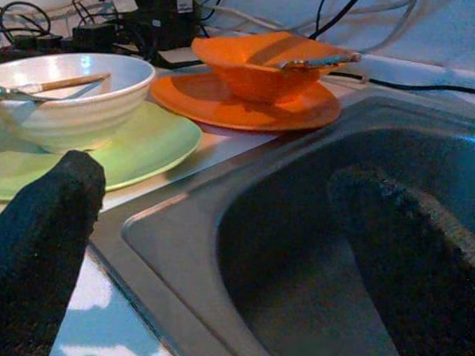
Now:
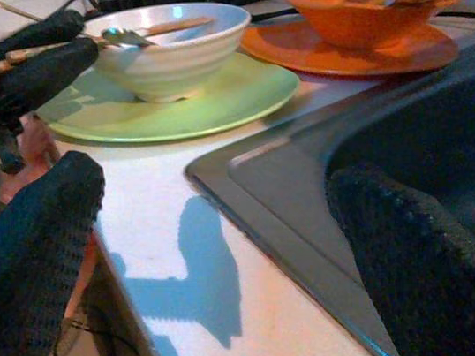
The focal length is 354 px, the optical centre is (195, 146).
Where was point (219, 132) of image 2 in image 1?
[121, 188]
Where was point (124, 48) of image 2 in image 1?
[19, 102]
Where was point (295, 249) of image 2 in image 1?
[176, 317]
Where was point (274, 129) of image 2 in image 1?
[174, 184]
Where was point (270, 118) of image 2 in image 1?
[172, 172]
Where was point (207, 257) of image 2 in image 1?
[88, 331]
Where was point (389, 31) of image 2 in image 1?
[286, 89]
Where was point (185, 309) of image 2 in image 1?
out of view
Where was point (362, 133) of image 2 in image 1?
[257, 187]
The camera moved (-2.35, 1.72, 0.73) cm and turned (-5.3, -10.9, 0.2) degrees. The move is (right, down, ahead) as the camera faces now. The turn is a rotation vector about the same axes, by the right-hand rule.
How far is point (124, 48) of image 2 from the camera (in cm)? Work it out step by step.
In image 1: (19, 102)
Lens distortion: small
Without the rotation = (19, 102) rotated by (5.3, 10.9, -0.2) degrees = (94, 73)
Disparity in x = 94 - 124 = -30 px
Pixels from centre = 94 - 195 = -101 px
Depth = (focal length · move right - pixels from centre · move ahead) / disparity = (354 · (-2.35) - (-101) · 0.73) / (-30) = (-831.9 - (-73.73)) / (-30) = -758.17 / (-30) = 25.3 cm
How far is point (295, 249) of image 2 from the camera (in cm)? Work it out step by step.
In image 1: (176, 317)
Lens distortion: small
Without the rotation = (176, 317) rotated by (5.3, 10.9, -0.2) degrees = (244, 279)
Disparity in x = 244 - 295 = -51 px
Pixels from centre = 244 - 195 = 49 px
Depth = (focal length · move right - pixels from centre · move ahead) / disparity = (354 · (-2.35) - 49 · 0.73) / (-51) = (-831.9 - 35.77) / (-51) = -867.67 / (-51) = 17.0 cm
